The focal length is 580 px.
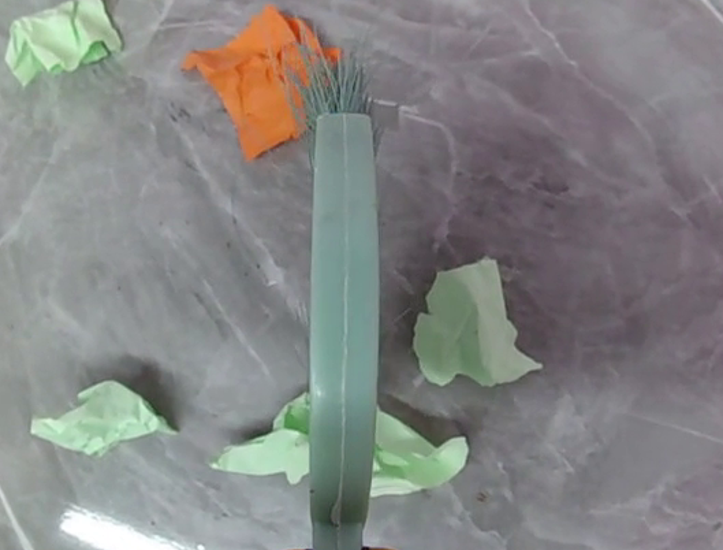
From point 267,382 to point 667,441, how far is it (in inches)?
7.40

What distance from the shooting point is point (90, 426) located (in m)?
0.235

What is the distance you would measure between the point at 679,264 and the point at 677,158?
5.4 centimetres

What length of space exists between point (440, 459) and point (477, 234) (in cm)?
9.9

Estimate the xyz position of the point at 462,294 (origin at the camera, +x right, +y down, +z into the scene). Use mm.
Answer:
(40, 8, 229)

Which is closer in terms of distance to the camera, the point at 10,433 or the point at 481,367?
the point at 481,367

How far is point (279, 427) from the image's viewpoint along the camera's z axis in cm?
24.6

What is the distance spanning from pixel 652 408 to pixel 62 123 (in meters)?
0.339

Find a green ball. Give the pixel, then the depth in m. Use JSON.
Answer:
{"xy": [62, 34], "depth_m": 0.280}

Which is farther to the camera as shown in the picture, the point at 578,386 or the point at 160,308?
the point at 160,308

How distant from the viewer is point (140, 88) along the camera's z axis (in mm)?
283

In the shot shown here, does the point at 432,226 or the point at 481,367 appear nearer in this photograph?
the point at 481,367

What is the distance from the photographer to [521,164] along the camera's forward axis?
258mm

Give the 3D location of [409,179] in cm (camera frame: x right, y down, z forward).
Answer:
(2.2, -4.3, 26.1)

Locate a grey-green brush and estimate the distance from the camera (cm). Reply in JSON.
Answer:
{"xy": [343, 320], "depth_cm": 7.7}

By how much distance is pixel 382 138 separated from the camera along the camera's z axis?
26.5cm

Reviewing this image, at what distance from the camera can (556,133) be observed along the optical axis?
259mm

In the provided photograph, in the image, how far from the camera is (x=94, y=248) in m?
0.271

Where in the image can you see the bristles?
(331, 86)

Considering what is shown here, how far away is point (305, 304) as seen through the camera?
10.09 inches
